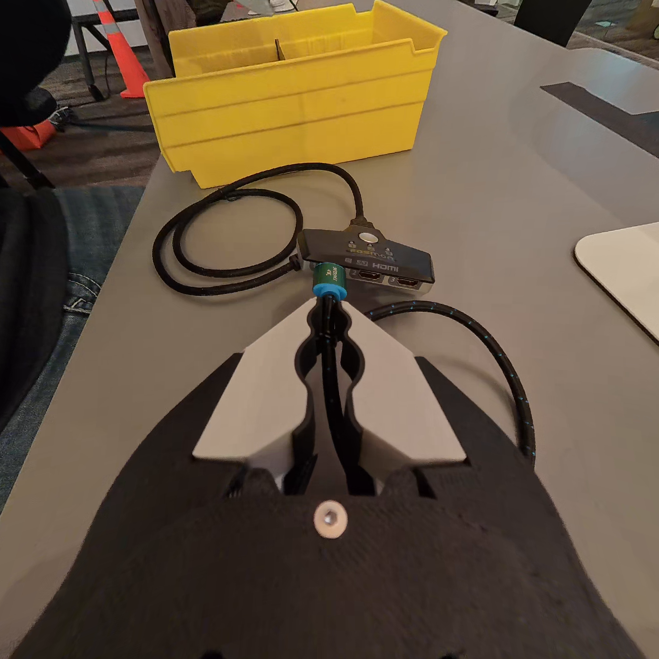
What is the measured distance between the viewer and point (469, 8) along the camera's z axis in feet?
2.48

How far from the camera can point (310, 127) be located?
0.30 meters

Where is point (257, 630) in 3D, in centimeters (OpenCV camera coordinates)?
(-1.0, 4.2, 3.8)

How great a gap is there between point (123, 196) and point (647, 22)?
456.9cm

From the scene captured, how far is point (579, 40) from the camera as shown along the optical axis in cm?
254.4

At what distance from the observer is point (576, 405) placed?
165 mm

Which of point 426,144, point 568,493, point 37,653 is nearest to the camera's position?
point 37,653

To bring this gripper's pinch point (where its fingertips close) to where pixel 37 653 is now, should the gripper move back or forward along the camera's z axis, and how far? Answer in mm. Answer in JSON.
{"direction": "back", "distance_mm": 114}

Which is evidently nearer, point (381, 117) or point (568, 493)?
point (568, 493)

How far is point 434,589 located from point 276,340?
3.06 inches

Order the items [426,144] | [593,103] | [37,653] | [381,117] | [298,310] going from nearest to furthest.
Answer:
[37,653]
[298,310]
[381,117]
[426,144]
[593,103]

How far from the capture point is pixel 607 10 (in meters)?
2.96

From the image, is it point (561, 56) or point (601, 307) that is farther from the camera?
point (561, 56)

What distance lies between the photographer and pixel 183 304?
0.767 ft

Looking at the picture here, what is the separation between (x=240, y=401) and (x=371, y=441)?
37mm

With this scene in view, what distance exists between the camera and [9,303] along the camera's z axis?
0.22 metres

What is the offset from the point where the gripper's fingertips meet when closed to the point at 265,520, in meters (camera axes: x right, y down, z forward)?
(-0.012, 0.049, -0.103)

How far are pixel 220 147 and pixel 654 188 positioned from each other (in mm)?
436

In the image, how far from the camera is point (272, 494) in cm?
5.6

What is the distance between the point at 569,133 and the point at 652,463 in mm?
389

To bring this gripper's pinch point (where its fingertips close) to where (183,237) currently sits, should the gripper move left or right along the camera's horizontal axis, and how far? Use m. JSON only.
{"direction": "left", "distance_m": 0.151}

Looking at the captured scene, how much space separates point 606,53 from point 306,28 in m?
0.53

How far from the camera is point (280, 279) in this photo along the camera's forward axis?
0.792ft

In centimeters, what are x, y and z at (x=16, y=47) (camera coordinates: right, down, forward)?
(-29.7, -26.7, 26.2)

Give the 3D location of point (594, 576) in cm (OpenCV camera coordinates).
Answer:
(11.8, 11.0, 12.3)

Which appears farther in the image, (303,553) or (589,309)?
(589,309)

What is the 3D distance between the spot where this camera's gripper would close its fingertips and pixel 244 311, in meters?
0.10
